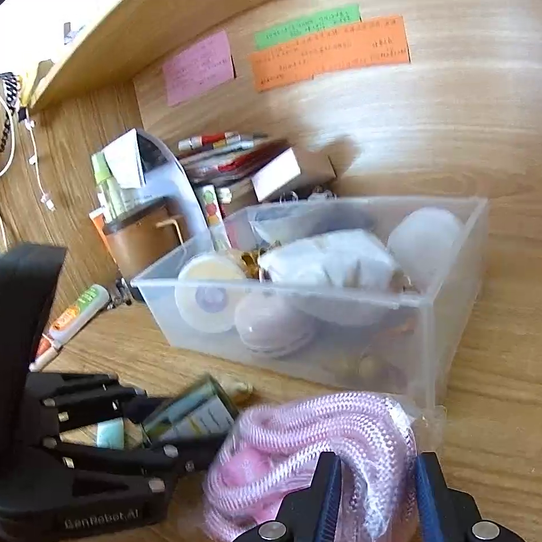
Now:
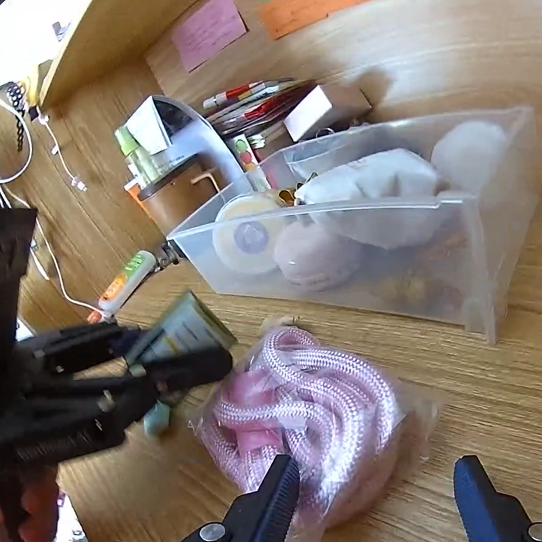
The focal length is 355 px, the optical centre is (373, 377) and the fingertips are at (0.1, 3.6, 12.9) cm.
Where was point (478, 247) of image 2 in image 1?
[427, 339]
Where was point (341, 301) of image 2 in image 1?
[294, 371]
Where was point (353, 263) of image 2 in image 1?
[308, 336]
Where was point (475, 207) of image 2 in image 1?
[431, 308]
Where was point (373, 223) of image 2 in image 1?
[333, 305]
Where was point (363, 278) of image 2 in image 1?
[317, 351]
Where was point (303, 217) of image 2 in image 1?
[267, 290]
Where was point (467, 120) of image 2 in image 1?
[425, 206]
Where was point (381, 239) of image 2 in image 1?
[338, 318]
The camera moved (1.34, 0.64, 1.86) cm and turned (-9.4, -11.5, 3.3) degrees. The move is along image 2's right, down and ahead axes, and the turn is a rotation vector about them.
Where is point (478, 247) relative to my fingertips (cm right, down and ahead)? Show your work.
Same point in image 1: (427, 339)
Lens distortion: too large to triangulate
Depth ≈ 12.4 cm
Right of the camera ≈ 4.0 cm
Down from the camera ≈ -4.9 cm
From the fingertips = (right, down, depth) − fingertips = (4.0, -4.9, 12.4) − (0.1, 3.6, 12.9) = (3.9, -8.5, -0.5) cm
Would the fingertips close on that exact spot? no
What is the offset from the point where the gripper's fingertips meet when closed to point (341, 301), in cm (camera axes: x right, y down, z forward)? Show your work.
Same point in image 1: (294, 371)
Lens distortion: small
Without the rotation = (294, 371) rotated by (9.4, 11.5, -3.3) degrees = (364, 315)
Parallax in x = 364 − 341 = 23 px
Pixels from centre = 364 − 373 = -9 px
Depth = (focal length × move right − pixels from centre × move ahead) ÷ parallax = (355 × 1.34 − (-9) × 1.86) ÷ 23 = (475.7 − (-16.74)) ÷ 23 = 492.44 ÷ 23 = 21.4 cm
Right of the camera = (x − centre x) × depth ÷ focal length = (341 − 373) × 21.4 ÷ 355 = -1.9 cm
Down from the camera = (y − centre y) × depth ÷ focal length = (301 − 377) × 21.4 ÷ 355 = -4.6 cm
From the fingertips = (right, down, depth) − fingertips = (-1.9, -4.6, 21.4) − (0.1, 3.6, 12.9) = (-2.0, -8.2, 8.5) cm
Would the fingertips close on that exact spot? no
